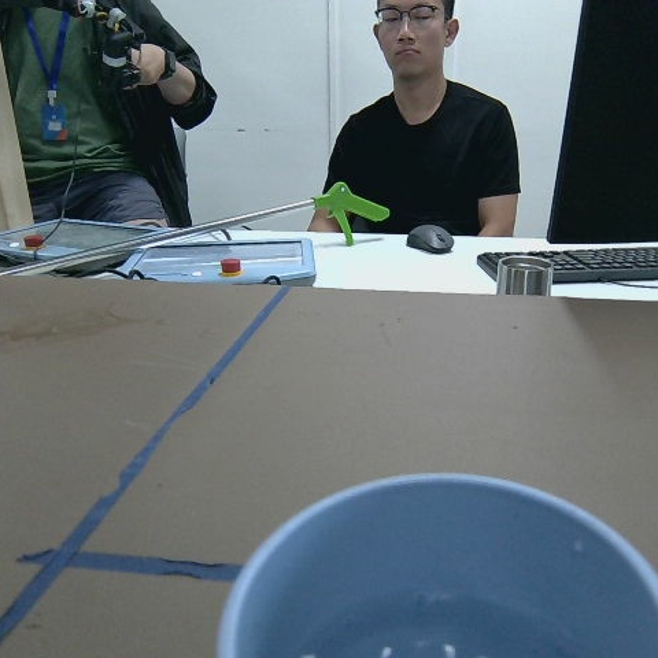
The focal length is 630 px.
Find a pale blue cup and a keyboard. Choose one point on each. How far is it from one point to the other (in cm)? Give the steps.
Pale blue cup: at (455, 592), depth ~ 21.3 cm
Keyboard: at (607, 263), depth ~ 105.3 cm
Difference in the image plane ~ 40.3 cm
Depth difference = 105.3 - 21.3 = 84.0 cm
Total distance = sqrt(difference in the image plane**2 + depth difference**2) = sqrt(40.3**2 + 84.0**2) = 93.2 cm
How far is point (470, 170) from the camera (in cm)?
148.2
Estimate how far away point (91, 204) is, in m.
1.536
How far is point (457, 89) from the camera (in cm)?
154.2
